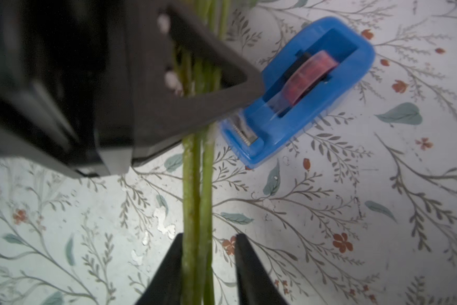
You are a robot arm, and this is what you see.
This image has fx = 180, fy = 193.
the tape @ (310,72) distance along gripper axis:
65 mm
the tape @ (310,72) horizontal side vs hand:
Right
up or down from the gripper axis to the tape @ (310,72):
Up
